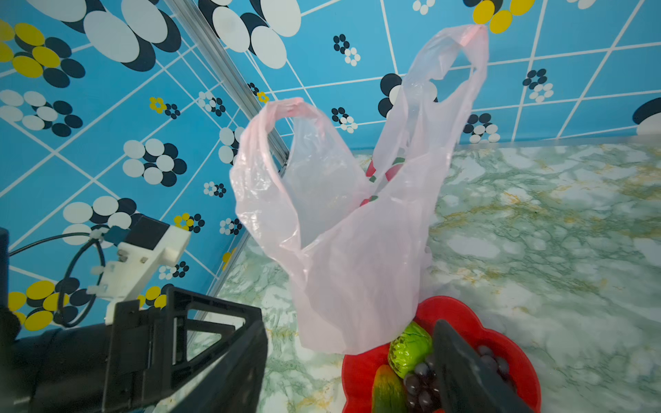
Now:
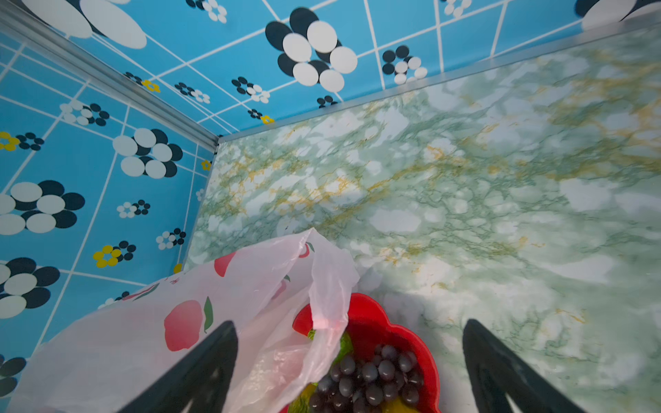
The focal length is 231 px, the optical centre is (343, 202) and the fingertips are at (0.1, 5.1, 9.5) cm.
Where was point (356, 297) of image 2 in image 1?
[441, 299]
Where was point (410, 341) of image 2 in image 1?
[507, 349]
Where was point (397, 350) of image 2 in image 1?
[494, 352]
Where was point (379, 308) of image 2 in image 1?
[470, 312]
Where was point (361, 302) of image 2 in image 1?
[449, 304]
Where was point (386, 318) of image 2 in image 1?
[478, 322]
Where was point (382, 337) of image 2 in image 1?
[474, 338]
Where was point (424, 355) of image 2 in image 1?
[521, 362]
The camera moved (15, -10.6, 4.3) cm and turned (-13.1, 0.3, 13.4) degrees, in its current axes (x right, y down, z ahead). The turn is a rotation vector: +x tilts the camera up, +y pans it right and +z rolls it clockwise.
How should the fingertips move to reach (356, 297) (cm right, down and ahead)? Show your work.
Match in image 1: (441, 299)
Lens distortion: small
With the camera's turn undone = (441, 299) rotated by (13.1, -0.3, -13.4) degrees = (447, 219)
Parallax in x = 447 − 356 = 91 px
Pixels from centre = 447 − 343 = 104 px
Depth = (focal length × move right − pixels from centre × move ahead) ÷ parallax = (231 × 15 − 104 × 4.3) ÷ 91 = (3465 − 447.2) ÷ 91 = 3017.8 ÷ 91 = 33.2 cm
Right of the camera ≈ 1.8 cm
Down from the camera ≈ 12.8 cm
Offset = (right, down, depth) − fingertips = (1.8, 12.8, 33.2) − (0.1, 5.1, 9.5) = (1.7, 7.7, 23.7) cm
If I closed now, would that point be between the fingertips? no
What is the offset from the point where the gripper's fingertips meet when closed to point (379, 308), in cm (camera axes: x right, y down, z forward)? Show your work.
Match in image 1: (470, 312)
Lens distortion: small
With the camera's turn undone = (470, 312) rotated by (13.1, -0.3, -13.4) degrees = (475, 224)
Parallax in x = 475 − 379 = 96 px
Pixels from centre = 475 − 343 = 132 px
Depth = (focal length × move right − pixels from centre × move ahead) ÷ parallax = (231 × 15 − 132 × 4.3) ÷ 96 = (3465 − 567.6) ÷ 96 = 2897.4 ÷ 96 = 30.2 cm
Right of the camera ≈ 4.7 cm
Down from the camera ≈ 12.9 cm
Offset = (right, down, depth) − fingertips = (4.7, 12.9, 30.2) − (0.1, 5.1, 9.5) = (4.6, 7.8, 20.7) cm
If I closed now, would that point be between the fingertips? no
